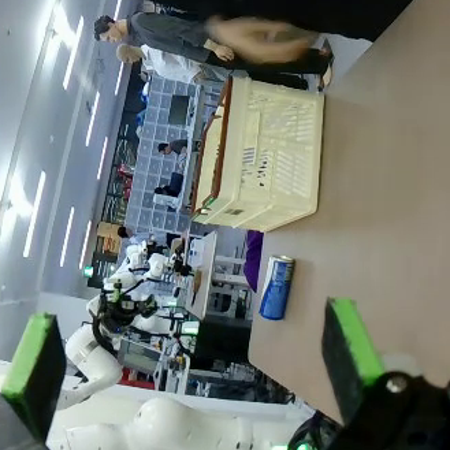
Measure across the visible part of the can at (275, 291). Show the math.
Physical size ≈ 12.9 cm
Edges: (270, 318), (283, 255)
Size in the image = √((283 − 270)² + (318 − 255)²) = 64 px
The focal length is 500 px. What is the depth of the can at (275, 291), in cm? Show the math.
Distance = focal length × physical size ÷ size in the image = 500 × 12.9 ÷ 64 = 100.8 cm
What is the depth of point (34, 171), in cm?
436.6
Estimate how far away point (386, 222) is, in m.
0.590
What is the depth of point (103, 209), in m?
5.316
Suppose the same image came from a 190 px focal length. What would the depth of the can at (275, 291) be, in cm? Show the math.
Distance = focal length × physical size ÷ size in the image = 190 × 12.9 ÷ 64 = 38.3 cm
